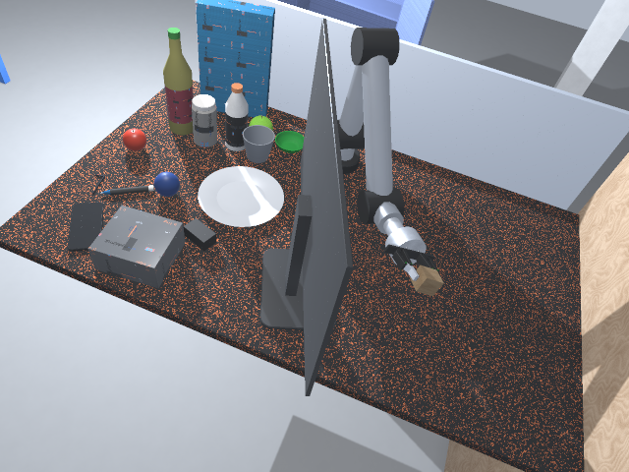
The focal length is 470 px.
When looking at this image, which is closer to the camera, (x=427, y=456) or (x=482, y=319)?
(x=482, y=319)

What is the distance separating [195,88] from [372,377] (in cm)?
110.0

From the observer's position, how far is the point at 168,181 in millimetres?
1180

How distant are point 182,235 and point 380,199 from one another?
476mm

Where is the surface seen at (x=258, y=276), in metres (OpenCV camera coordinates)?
(-0.131, 0.096, 1.102)

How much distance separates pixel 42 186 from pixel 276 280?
1.856 metres

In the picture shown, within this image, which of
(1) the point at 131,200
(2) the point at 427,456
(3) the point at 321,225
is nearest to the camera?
(3) the point at 321,225

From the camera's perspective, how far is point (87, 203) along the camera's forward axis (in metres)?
1.163

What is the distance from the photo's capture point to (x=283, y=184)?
131.6cm

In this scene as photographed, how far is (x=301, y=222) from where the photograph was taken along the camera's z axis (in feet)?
2.883

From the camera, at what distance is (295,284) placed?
103.5 cm

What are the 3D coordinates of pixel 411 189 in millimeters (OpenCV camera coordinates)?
(285, -138, 1378)

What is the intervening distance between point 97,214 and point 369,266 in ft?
2.229

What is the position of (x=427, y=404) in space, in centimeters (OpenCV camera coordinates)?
(23.0, 34.5, 95.6)

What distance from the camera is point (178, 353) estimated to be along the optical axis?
190.2 centimetres

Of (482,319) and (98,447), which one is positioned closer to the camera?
(482,319)

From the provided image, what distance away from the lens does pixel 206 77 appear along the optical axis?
1399 mm

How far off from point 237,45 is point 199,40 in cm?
10.8

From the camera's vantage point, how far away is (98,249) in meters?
0.998

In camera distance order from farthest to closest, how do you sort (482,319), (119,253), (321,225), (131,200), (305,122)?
1. (305,122)
2. (131,200)
3. (482,319)
4. (119,253)
5. (321,225)

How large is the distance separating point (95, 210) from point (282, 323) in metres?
0.548

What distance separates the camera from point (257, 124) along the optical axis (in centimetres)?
137.8

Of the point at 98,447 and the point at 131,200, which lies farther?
the point at 98,447
